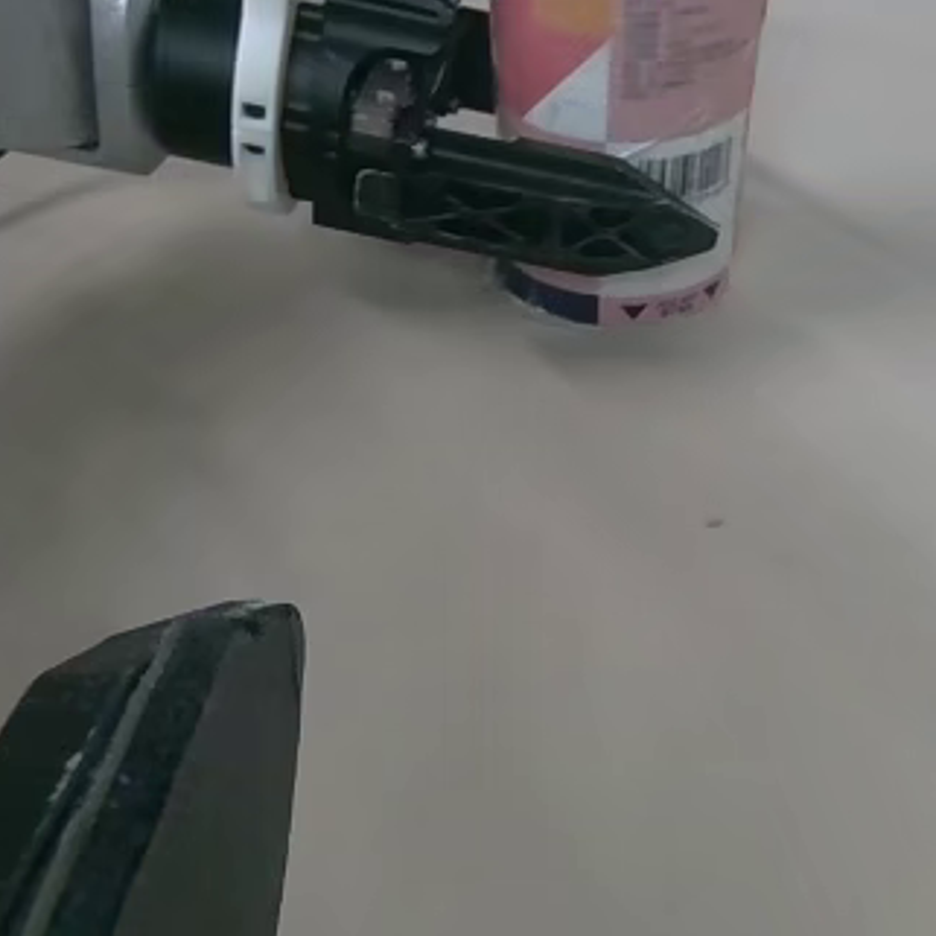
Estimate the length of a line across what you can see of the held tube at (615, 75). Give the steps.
True size ≈ 6.0 cm
Endpoints: (497, 75), (753, 75)
Apparent size = 753 − 497 = 256 px
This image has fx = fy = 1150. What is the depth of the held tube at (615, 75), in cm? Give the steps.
Distance from the camera = focal length × true size ÷ apparent size = 1150 × 6.0 ÷ 256 = 27.0 cm
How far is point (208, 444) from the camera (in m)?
0.24
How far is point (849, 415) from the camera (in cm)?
24.5
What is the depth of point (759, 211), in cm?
31.0
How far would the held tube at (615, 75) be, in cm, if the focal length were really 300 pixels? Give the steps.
Distance from the camera = focal length × true size ÷ apparent size = 300 × 6.0 ÷ 256 = 7.0 cm
